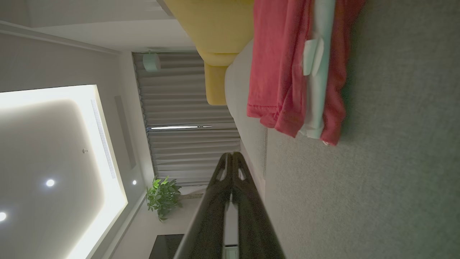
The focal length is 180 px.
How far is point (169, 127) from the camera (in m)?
3.79
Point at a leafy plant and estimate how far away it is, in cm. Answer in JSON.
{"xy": [163, 193], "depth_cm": 338.0}
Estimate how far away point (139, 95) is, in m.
3.52
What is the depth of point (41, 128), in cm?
196.8
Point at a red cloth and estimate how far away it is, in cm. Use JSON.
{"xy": [267, 76], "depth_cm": 19.6}
